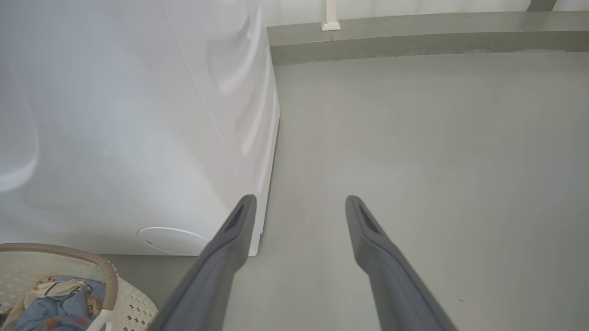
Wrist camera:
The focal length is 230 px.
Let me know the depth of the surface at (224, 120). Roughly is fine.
0.25 meters
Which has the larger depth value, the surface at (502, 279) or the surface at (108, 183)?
the surface at (502, 279)
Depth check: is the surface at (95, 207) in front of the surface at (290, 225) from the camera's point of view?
yes
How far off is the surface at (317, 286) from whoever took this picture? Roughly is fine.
0.37 meters
